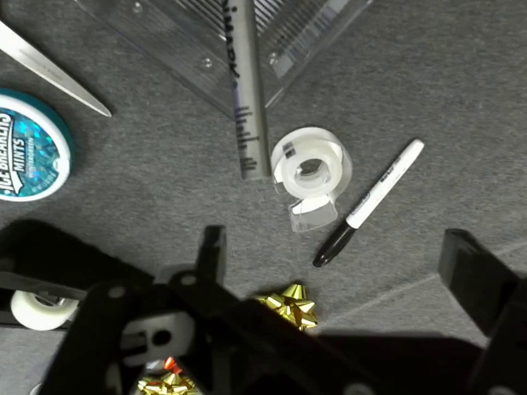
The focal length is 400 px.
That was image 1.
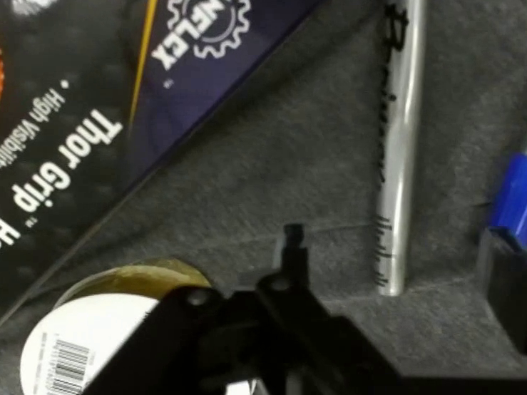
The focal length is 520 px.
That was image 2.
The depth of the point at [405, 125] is 0.190 metres.
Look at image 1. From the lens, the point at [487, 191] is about 0.347 metres away.
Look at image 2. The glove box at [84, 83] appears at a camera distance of 0.149 metres.
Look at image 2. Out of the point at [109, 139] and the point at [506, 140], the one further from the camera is the point at [506, 140].
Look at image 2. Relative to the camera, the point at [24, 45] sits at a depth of 0.148 metres.
